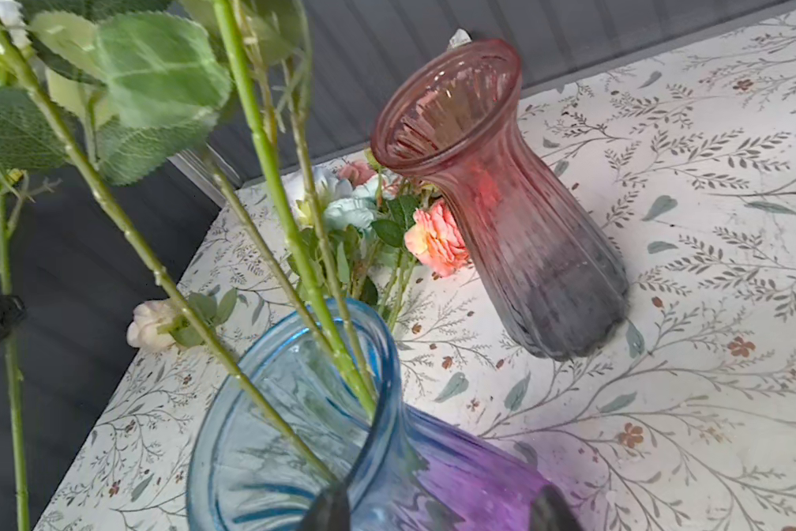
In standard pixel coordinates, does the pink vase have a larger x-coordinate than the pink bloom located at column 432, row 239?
yes

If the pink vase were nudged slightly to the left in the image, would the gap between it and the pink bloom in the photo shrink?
yes

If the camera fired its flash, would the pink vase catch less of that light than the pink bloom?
no

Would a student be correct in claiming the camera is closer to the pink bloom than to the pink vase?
no

